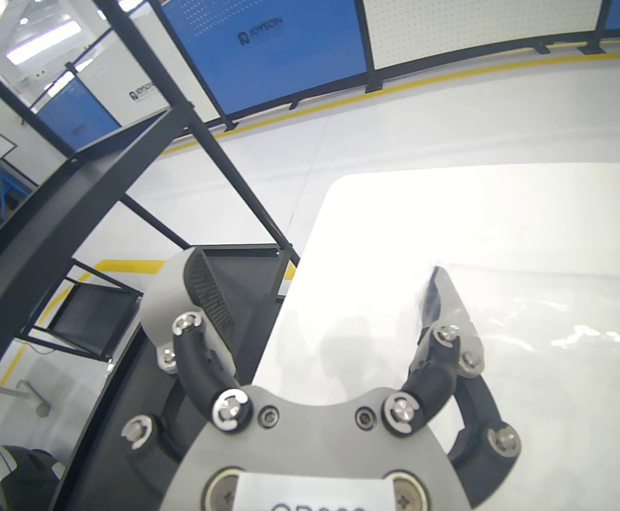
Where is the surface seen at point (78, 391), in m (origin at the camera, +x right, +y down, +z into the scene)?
(-1.201, 0.688, 1.066)

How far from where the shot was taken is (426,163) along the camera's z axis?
1.147 metres

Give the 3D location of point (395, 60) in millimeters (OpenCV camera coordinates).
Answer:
(572, -1427, 1623)

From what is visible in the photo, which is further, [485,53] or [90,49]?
[90,49]

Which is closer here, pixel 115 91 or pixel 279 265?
pixel 279 265

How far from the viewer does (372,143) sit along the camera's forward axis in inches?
54.17

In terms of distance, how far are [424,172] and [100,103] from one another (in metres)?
3.284

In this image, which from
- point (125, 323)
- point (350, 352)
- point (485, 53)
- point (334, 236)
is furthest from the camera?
point (485, 53)

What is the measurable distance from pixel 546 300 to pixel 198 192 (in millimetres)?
1964

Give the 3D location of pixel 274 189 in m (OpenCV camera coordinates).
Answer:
(-0.258, -0.405, 1.430)

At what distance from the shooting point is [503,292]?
0.177 meters

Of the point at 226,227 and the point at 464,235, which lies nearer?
the point at 464,235

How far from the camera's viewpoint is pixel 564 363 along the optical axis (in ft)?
0.457

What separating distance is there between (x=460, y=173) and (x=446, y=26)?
194.7 cm

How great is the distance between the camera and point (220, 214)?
4.839ft

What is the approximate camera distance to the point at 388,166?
122.3 centimetres

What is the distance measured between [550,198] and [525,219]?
0.038 metres

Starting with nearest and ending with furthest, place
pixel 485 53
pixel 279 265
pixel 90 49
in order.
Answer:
pixel 279 265, pixel 485 53, pixel 90 49

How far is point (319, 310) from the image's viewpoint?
0.737 ft

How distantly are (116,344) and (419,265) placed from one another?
60.59 inches

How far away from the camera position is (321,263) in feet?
0.839

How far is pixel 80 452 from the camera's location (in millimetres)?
461

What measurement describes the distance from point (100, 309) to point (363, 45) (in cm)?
241.5
